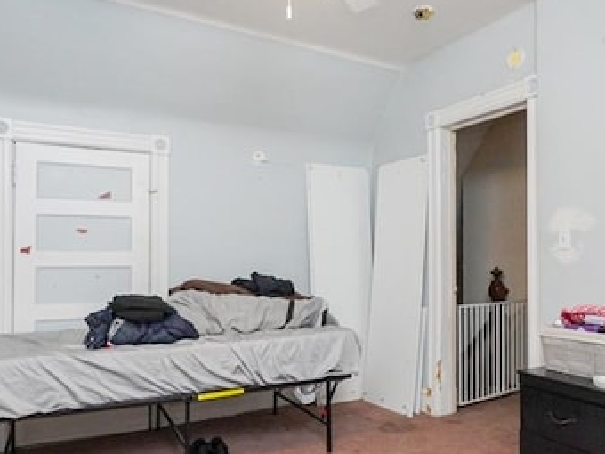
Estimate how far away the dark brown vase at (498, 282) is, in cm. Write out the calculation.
Edges: (497, 266), (497, 302)
Real size ≈ 34.8 cm
Size in pixels = 302 − 266 = 36 px
Focal length ≈ 530 px
Depth = focal length × real size ÷ size in pixels = 530 × 34.8 ÷ 36 = 512.3 cm
